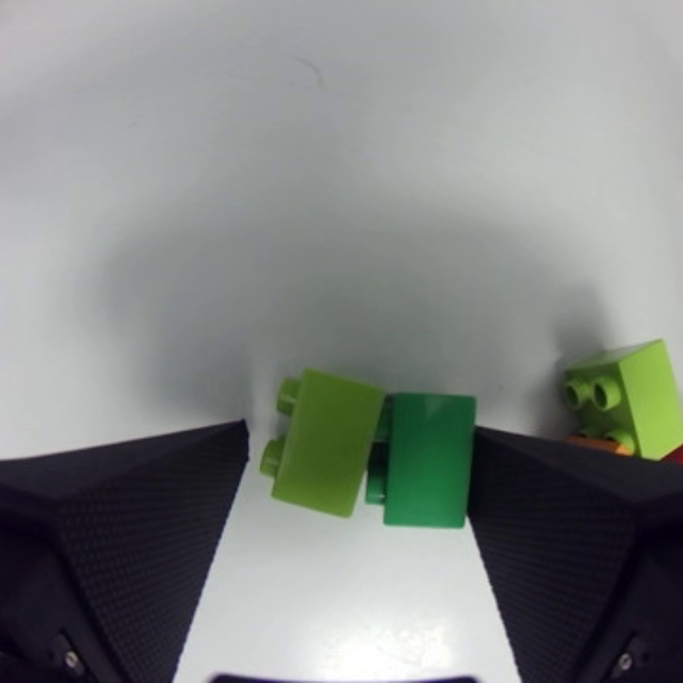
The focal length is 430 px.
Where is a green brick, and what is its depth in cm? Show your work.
Location: (315, 461)
Endpoints: (286, 432), (369, 454)
Span in pixels = sqrt((369 - 286)^2 + (454 - 432)^2) = 86 px
Physical span ≈ 2.0 cm
Depth = focal length * physical span / span in pixels = 430 * 2.0 / 86 = 10.0 cm
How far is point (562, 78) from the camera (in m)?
0.149
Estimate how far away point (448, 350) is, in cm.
12.8
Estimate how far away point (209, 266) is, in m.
0.132
